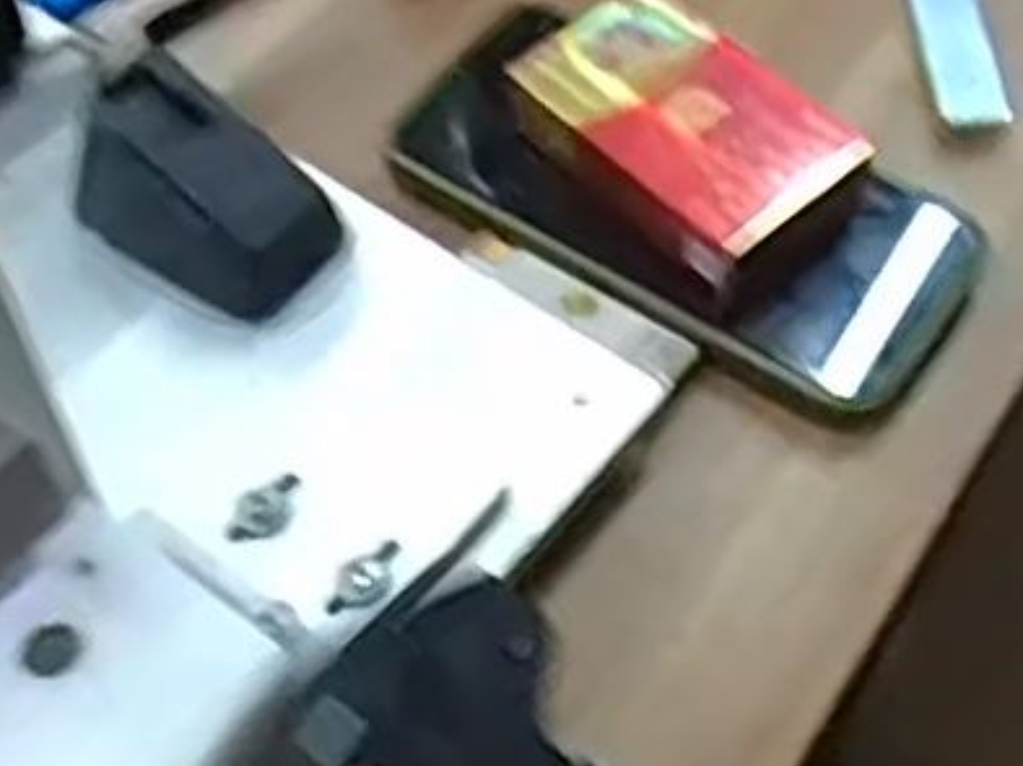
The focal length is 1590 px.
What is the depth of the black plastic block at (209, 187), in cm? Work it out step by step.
Endpoints: (90, 100), (312, 282)
Actual size ≈ 7.3 cm
Size in pixels = sqrt((312 - 90)^2 + (282 - 100)^2) = 287 px
Depth = focal length * actual size / size in pixels = 1590 * 7.3 / 287 = 40.4 cm
